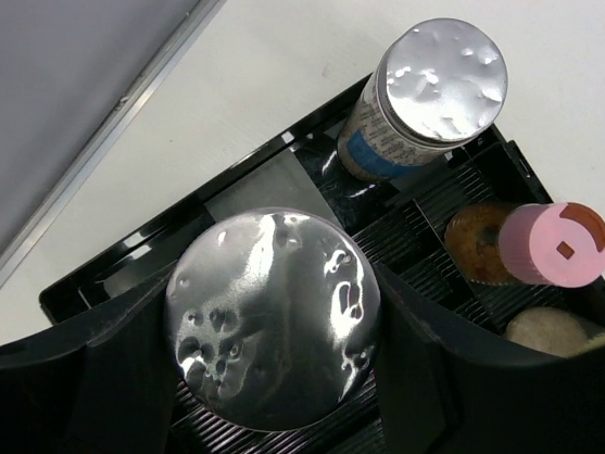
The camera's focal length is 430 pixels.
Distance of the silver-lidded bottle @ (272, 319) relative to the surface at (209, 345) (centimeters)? 1.7 centimeters
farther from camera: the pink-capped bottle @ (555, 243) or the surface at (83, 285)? the surface at (83, 285)
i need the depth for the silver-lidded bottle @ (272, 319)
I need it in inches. 4.1 inches
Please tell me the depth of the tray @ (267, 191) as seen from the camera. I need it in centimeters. 32.9 centimeters
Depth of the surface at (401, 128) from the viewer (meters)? 0.195 meters
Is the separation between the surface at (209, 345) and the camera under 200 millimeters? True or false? true
